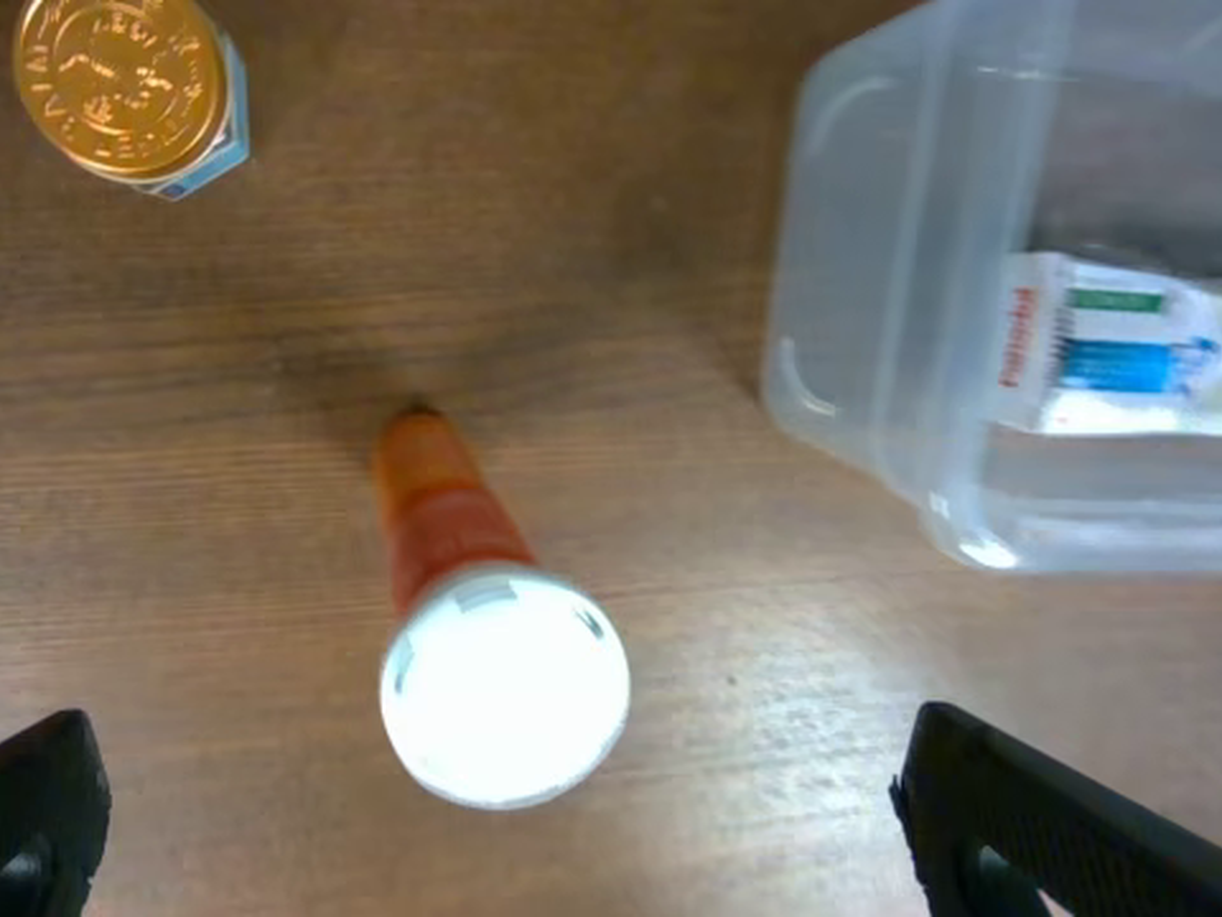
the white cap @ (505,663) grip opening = 3.4 centimetres.
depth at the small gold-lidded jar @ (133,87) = 16.3 centimetres.
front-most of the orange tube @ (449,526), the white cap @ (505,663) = The white cap.
